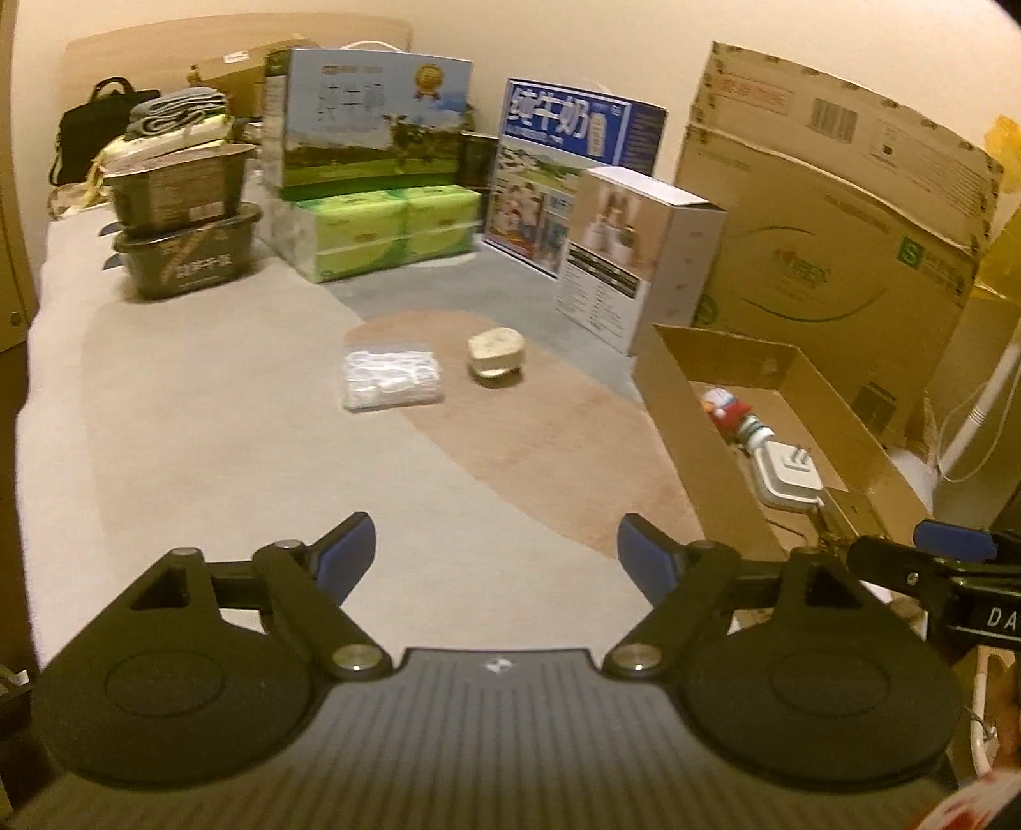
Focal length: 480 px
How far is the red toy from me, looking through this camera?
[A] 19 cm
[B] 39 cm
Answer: [B] 39 cm
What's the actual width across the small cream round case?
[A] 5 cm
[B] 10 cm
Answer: [A] 5 cm
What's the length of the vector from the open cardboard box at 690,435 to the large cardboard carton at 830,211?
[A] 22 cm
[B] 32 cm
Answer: [B] 32 cm
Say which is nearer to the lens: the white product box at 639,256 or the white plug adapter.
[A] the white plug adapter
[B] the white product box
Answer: [A] the white plug adapter
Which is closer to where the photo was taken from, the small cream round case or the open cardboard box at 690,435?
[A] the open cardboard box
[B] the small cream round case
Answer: [A] the open cardboard box
